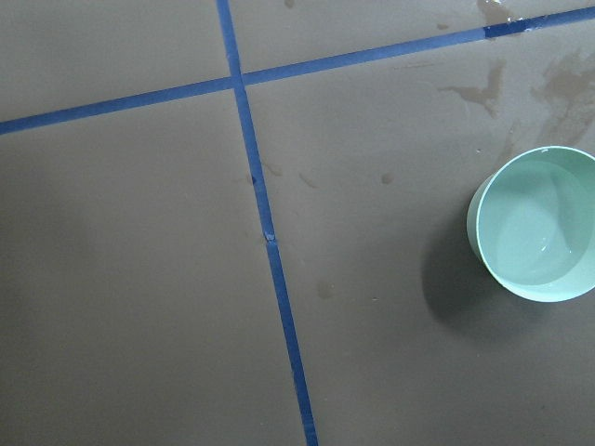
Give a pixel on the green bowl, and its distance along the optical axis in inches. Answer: x=540, y=226, 14.3 in
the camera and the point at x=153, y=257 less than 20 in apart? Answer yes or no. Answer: yes
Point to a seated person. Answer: I can't spot any seated person.
